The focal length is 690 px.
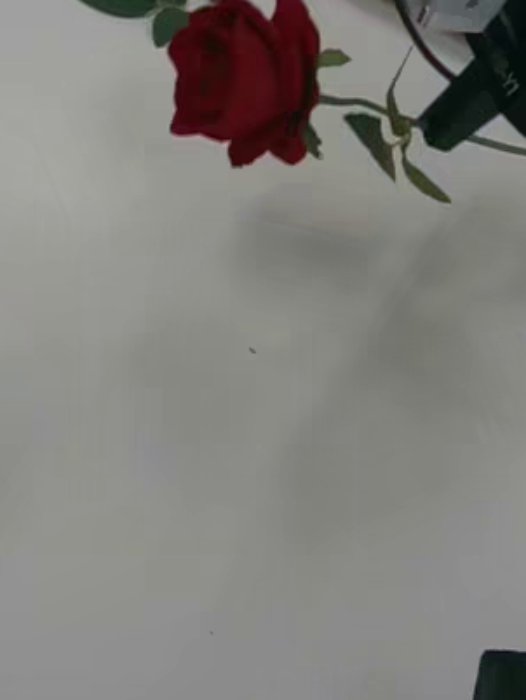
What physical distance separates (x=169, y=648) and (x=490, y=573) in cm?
18.6

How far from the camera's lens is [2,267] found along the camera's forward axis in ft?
1.343

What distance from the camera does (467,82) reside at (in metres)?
0.400

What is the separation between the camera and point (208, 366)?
414 mm

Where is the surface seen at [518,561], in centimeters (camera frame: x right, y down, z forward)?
(14.7, 12.2, 40.4)

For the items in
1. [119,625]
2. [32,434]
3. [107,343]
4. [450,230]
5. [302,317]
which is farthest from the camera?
[450,230]

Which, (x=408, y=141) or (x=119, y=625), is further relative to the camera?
(x=408, y=141)

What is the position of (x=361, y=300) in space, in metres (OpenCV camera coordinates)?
(0.067, -0.035, 0.477)

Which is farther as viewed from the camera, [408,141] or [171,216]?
[408,141]

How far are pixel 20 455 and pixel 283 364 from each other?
0.166 metres

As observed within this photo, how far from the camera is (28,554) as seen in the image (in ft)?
1.081

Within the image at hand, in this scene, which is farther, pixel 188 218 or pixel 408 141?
pixel 408 141

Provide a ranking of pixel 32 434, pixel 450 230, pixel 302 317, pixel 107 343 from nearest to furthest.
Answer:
pixel 32 434
pixel 107 343
pixel 302 317
pixel 450 230

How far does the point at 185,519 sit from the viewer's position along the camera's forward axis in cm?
36.1

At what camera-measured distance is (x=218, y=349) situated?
423 mm

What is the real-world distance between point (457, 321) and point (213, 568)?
0.252 metres

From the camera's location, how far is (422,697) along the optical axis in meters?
0.349

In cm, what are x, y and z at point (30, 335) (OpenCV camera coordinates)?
(-13.5, -0.9, 39.1)

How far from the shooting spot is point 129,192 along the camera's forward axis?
0.470 meters

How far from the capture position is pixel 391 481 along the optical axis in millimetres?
408

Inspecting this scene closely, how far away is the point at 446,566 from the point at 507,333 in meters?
0.187

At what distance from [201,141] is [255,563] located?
0.316 meters

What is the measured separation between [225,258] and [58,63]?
0.218 metres
